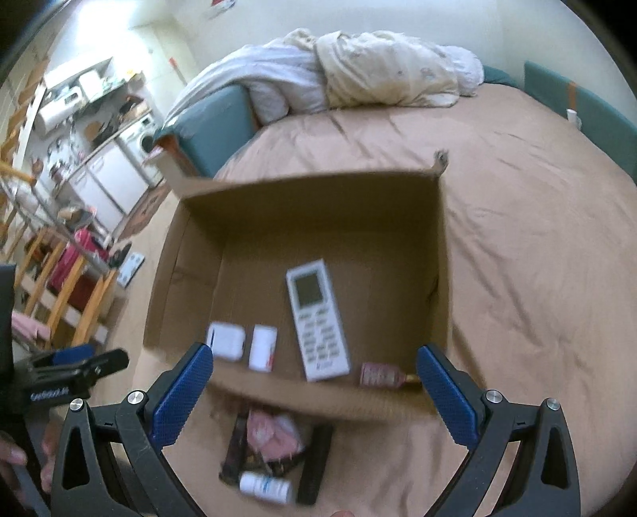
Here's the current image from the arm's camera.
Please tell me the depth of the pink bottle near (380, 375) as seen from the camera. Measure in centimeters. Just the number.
21.5
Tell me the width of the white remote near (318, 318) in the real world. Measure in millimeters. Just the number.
48
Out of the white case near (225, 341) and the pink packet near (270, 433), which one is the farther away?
white case
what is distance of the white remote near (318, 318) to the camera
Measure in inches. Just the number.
9.6
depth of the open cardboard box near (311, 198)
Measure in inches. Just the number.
9.1
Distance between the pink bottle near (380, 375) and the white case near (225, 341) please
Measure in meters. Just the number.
0.177
